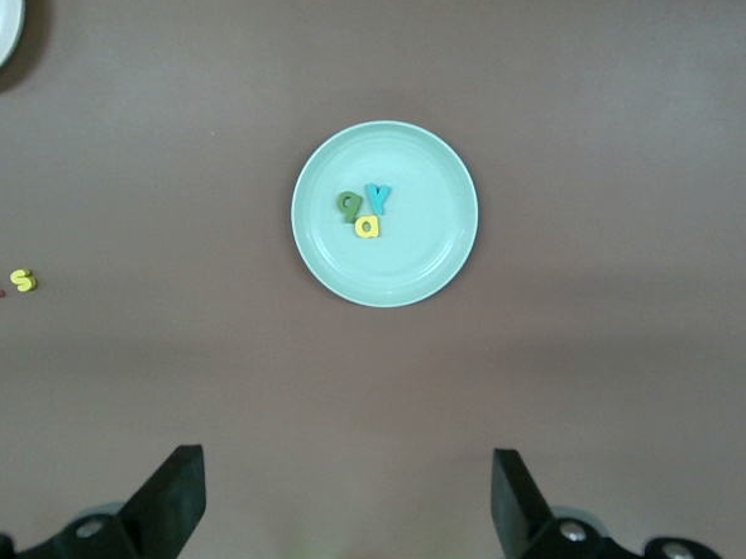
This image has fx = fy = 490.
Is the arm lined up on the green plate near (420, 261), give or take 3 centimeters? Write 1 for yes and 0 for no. 0
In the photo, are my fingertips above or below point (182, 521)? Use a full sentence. The fingertips appear above point (182, 521) in the photo.
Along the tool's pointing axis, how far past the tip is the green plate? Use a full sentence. Along the tool axis, the green plate sits beyond the tool tip by 39.7 centimeters.
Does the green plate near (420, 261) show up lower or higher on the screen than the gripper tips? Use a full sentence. The green plate near (420, 261) is higher in the picture.
